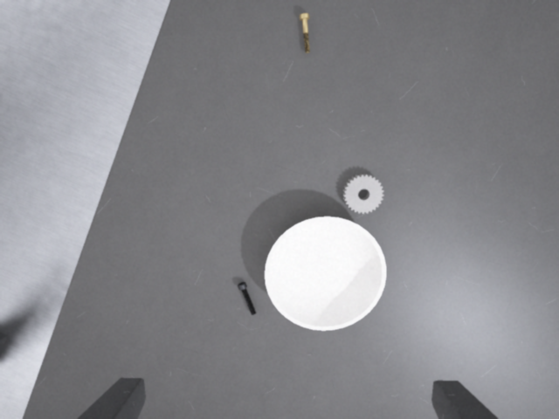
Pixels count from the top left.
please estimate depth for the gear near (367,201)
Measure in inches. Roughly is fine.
12 inches

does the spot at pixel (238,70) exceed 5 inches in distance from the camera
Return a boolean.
True

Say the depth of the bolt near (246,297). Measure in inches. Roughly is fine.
12 inches

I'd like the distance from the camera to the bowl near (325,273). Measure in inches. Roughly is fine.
12 inches

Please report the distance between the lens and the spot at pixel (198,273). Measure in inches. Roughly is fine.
13 inches

